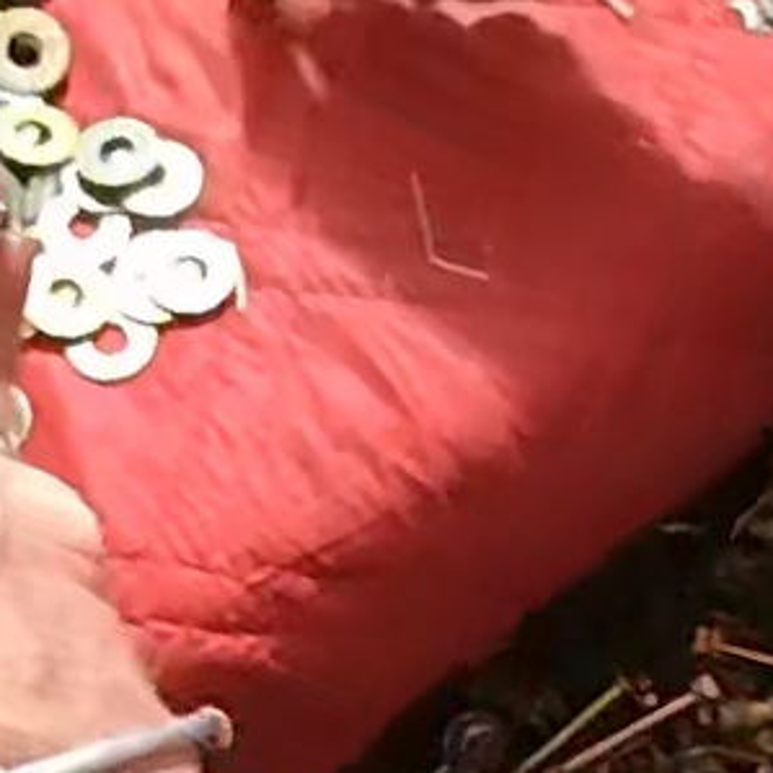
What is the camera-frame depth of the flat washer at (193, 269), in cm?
40.5
